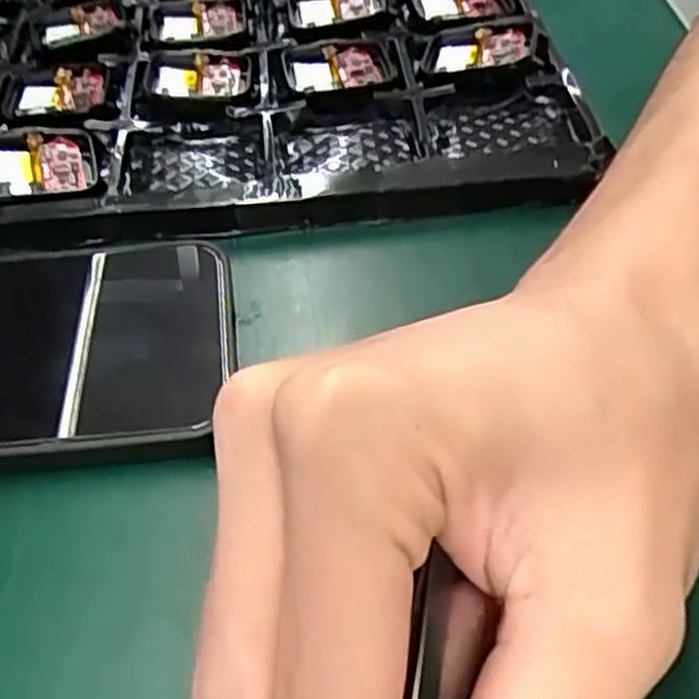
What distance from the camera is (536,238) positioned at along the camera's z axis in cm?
28.7

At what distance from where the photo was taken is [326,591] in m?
0.124

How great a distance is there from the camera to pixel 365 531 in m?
0.126

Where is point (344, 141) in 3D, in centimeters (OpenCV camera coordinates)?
(-0.2, -7.7, 30.2)

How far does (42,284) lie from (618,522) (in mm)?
189

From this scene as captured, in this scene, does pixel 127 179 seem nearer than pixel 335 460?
No

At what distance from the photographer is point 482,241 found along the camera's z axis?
0.284 metres

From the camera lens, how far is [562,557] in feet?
0.454

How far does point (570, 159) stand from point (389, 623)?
19.8cm

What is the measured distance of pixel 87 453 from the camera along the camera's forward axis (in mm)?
210

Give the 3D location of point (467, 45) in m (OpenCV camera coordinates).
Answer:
(0.047, -0.123, 0.337)

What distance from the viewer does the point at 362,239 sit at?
284 millimetres

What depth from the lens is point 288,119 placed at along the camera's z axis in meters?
0.312

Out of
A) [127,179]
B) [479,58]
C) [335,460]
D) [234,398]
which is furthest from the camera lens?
[479,58]

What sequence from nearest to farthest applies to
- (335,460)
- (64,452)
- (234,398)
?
(335,460) → (234,398) → (64,452)

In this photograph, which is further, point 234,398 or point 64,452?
point 64,452

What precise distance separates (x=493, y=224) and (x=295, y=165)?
0.246ft

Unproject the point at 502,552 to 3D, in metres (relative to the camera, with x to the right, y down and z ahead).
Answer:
(0.026, 0.035, 0.141)

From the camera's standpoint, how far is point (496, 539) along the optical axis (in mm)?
141

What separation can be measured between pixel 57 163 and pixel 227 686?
22.3 cm

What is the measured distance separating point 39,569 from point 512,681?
0.392 feet
